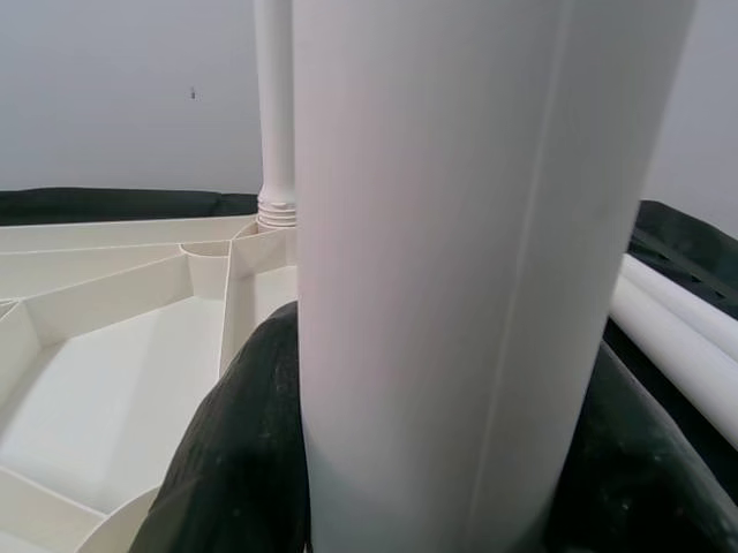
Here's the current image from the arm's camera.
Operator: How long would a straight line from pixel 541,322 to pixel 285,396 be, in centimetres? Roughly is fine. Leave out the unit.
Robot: 3
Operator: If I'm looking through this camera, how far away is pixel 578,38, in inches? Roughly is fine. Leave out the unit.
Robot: 2
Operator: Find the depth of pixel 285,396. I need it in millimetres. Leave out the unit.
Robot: 61
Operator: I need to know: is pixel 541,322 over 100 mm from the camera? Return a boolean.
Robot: false
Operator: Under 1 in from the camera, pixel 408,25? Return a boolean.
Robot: false
